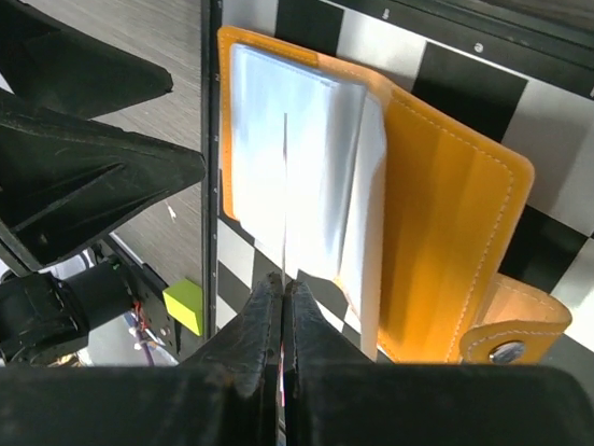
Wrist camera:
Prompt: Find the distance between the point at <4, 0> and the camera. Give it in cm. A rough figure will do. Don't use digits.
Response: twenty-one centimetres

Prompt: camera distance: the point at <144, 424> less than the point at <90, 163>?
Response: yes

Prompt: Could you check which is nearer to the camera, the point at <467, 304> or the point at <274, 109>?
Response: the point at <467, 304>

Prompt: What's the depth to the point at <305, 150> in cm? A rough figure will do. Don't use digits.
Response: twenty centimetres

